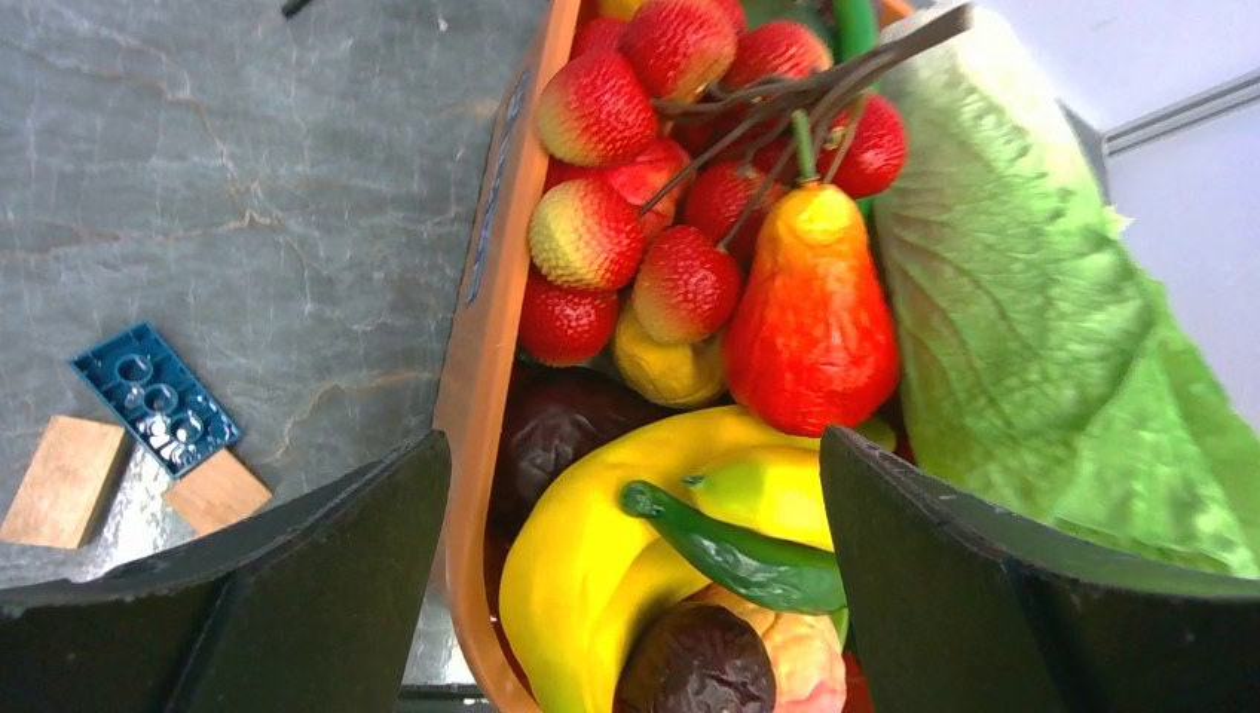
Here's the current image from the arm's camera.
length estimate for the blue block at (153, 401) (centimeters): 6.5
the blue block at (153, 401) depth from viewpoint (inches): 11.1
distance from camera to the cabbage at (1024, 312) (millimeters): 183
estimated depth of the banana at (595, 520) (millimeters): 188
